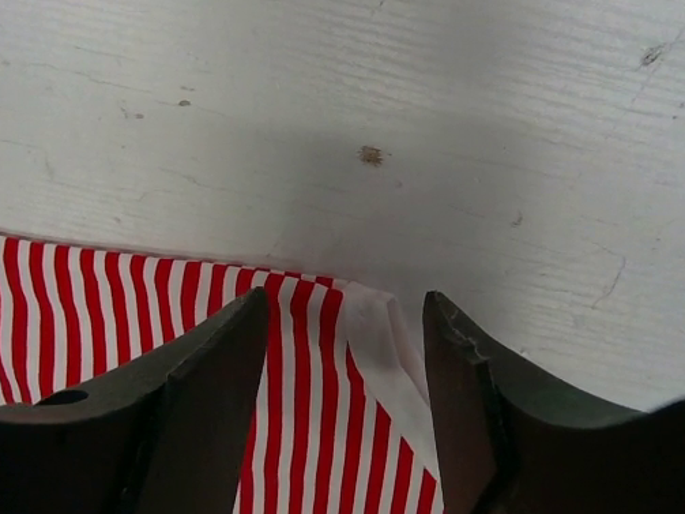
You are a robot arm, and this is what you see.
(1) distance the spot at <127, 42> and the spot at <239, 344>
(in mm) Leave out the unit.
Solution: 93
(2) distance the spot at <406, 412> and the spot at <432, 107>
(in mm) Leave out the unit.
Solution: 97
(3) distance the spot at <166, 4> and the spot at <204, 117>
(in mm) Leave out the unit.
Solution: 31
